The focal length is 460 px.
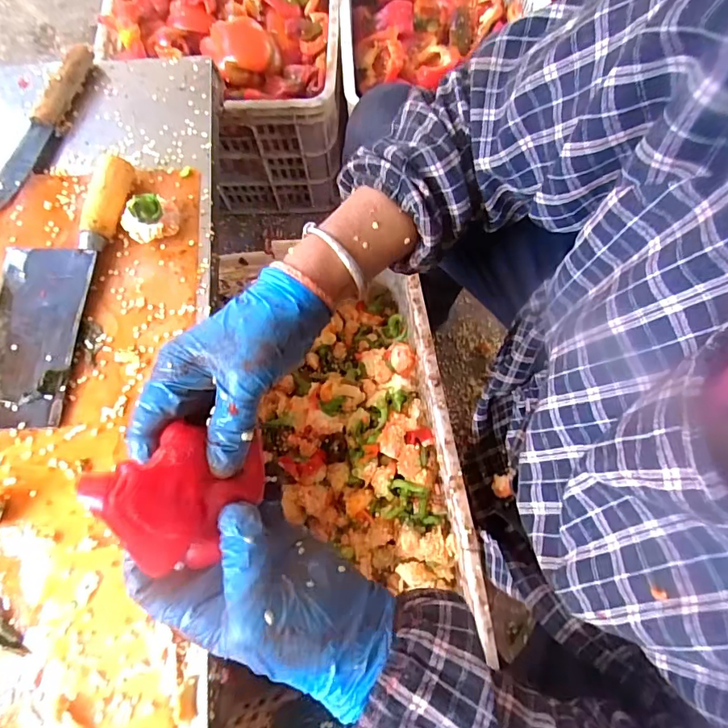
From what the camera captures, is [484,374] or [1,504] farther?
[484,374]

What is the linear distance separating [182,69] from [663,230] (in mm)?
587

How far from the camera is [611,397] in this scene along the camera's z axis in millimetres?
246

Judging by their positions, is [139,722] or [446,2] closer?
[139,722]

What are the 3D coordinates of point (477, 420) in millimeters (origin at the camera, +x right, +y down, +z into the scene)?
(133, 61, 532)

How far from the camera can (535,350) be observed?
44.9 cm

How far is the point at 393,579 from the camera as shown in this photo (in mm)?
560

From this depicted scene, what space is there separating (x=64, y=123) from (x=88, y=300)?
231 millimetres

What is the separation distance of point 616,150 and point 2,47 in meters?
1.470

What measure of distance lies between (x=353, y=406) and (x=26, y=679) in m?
0.366

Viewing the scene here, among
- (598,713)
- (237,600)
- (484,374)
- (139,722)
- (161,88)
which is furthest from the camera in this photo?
(484,374)

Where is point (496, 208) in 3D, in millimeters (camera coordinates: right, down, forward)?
(104, -123, 343)

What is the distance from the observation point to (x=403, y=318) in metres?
0.665

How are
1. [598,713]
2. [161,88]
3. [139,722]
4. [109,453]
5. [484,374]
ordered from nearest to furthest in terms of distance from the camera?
[598,713] < [139,722] < [109,453] < [161,88] < [484,374]

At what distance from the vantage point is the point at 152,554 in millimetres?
255

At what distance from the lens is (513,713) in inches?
10.58

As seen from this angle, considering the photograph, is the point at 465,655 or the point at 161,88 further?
the point at 161,88

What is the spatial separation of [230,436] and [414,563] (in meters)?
0.352

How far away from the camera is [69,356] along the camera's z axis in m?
0.453

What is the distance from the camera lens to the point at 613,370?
241 mm

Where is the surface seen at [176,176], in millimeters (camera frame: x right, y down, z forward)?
(-202, -207, 507)

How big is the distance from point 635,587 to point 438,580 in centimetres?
34.8

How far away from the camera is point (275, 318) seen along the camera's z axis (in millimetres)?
281
